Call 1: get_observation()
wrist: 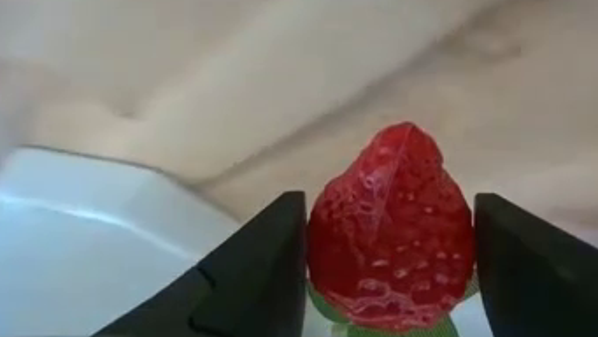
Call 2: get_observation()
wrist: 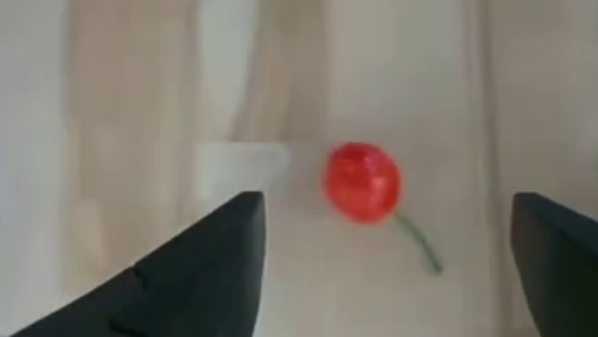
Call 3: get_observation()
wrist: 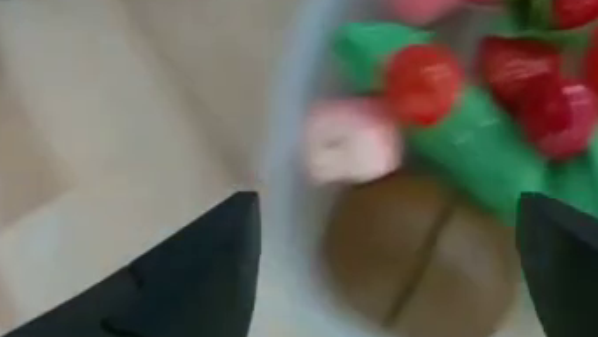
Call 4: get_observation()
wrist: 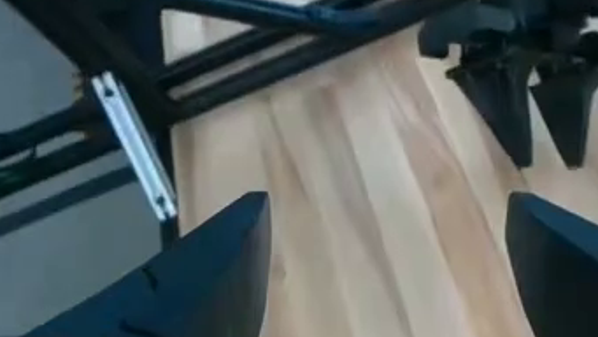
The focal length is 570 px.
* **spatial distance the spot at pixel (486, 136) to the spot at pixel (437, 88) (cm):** 7.1
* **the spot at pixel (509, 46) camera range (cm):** 33.9
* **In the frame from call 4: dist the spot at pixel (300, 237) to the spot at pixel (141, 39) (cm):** 25.4
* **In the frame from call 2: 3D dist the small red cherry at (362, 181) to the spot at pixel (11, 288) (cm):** 10.9
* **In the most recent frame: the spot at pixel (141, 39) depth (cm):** 57.2
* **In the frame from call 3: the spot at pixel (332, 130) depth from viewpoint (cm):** 17.8
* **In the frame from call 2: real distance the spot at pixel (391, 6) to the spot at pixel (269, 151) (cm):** 6.3
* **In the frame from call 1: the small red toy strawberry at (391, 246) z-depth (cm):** 10.0
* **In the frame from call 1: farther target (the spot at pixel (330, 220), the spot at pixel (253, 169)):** spot at pixel (253, 169)
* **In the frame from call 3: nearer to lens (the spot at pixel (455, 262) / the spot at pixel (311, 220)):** spot at pixel (455, 262)
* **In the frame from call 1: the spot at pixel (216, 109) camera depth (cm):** 18.1
